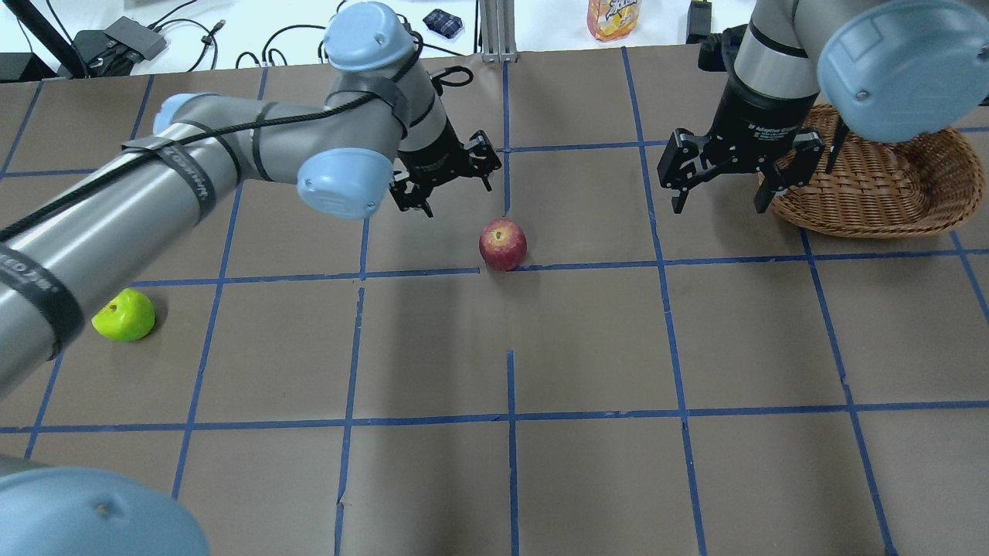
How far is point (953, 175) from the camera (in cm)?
86.9
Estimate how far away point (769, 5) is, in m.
0.404
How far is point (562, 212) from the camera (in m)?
0.925
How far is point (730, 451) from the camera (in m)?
0.747
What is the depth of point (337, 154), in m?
0.462
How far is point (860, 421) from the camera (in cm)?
76.0
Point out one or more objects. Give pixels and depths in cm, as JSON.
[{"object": "green apple", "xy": [130, 316], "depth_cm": 81.9}, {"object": "red yellow apple", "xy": [502, 242], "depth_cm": 83.0}, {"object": "black cable bundle", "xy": [273, 52], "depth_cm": 118.7}, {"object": "black power adapter", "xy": [699, 13], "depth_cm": 117.3}, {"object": "dark checkered pouch", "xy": [446, 25], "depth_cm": 121.0}, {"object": "wicker basket", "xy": [872, 188], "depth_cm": 89.1}]
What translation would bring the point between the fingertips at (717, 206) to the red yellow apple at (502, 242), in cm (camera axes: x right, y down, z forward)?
-23.9, 2.5, 22.3
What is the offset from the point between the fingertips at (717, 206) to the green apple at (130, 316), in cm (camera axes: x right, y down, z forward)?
-80.4, 13.9, 21.1
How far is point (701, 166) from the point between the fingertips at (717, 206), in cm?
7.4
